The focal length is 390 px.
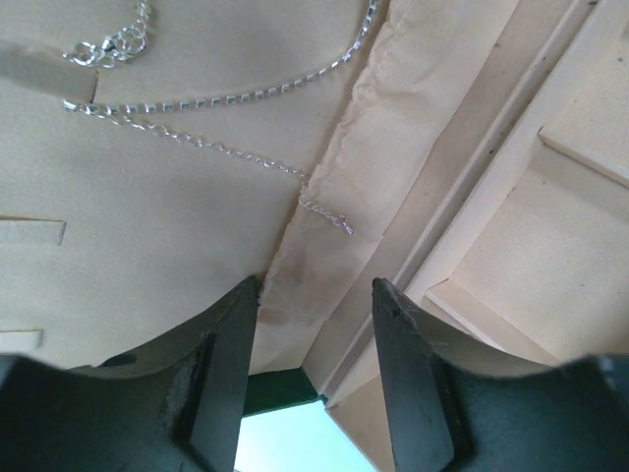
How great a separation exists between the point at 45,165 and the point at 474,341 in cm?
10.3

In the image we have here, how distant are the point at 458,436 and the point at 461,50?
0.372 ft

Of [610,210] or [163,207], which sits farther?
[610,210]

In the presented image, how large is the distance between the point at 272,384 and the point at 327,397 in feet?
0.09

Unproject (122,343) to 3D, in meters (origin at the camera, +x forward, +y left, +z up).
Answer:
(0.127, 0.065, -0.035)

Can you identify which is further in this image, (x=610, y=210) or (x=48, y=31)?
(x=610, y=210)

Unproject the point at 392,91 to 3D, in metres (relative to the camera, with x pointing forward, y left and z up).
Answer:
(0.118, -0.023, 0.045)

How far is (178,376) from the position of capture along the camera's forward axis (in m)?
0.07

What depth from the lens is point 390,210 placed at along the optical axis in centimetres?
14.9

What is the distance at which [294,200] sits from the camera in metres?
0.13

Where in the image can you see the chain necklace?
(197, 101)

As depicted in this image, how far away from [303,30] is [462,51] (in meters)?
0.06

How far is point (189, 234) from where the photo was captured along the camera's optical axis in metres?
0.12

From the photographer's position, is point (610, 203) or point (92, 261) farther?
point (610, 203)

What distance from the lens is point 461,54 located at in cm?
12.4

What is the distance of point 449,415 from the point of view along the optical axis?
0.207 feet

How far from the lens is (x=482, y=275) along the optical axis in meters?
0.19

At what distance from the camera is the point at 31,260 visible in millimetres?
94
